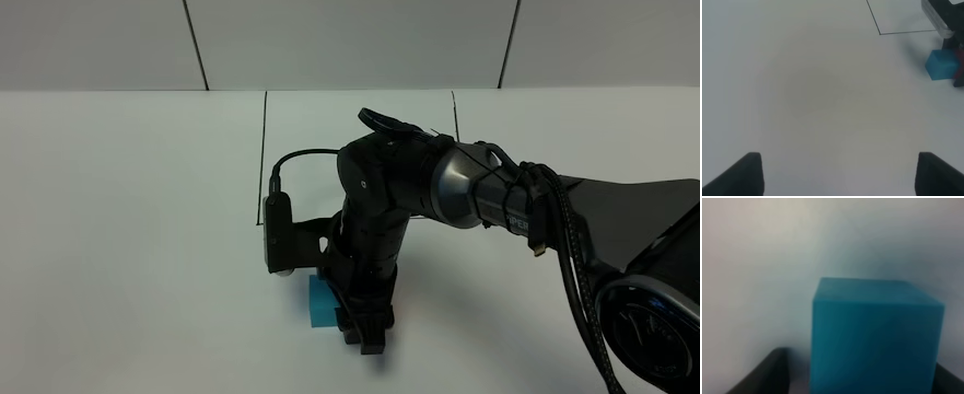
> Side offset from my fingertips to the cyan cube @ (874, 337) in inches? Leave out the unit. Use signs: + is right.
+0.3
> What vertical jog, in the end effector's frame, puts the fingertips in line with the cyan cube @ (874, 337) in inches? Leave out the unit. Count up as positive.
+1.4
